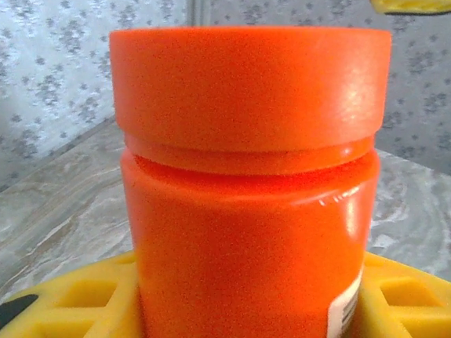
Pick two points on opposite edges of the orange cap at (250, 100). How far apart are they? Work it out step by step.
Physical span ≈ 1.9 cm
Endpoints: (250, 27), (250, 173)
Apparent span = 173 - 27 = 146 px
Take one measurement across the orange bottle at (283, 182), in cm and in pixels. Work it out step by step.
Physical span ≈ 4.3 cm
Endpoints: (124, 182), (376, 182)
Apparent span = 376 - 124 = 252 px
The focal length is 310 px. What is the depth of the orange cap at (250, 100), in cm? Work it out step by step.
Distance from the camera = focal length * physical span / apparent span = 310 * 1.9 / 146 = 4.0 cm
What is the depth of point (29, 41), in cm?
40.5
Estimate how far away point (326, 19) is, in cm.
59.8
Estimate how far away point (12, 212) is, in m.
0.401
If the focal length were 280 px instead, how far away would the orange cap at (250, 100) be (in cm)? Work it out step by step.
Distance from the camera = focal length * physical span / apparent span = 280 * 1.9 / 146 = 3.6 cm
